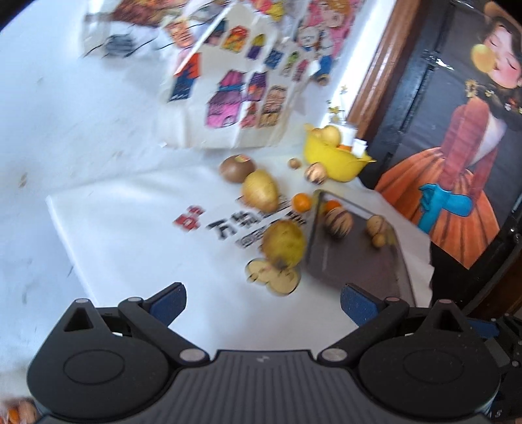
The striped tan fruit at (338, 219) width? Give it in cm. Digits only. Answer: 4.9
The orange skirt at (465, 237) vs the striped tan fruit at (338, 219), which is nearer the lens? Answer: striped tan fruit
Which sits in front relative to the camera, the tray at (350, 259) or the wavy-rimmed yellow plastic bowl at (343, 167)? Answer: tray
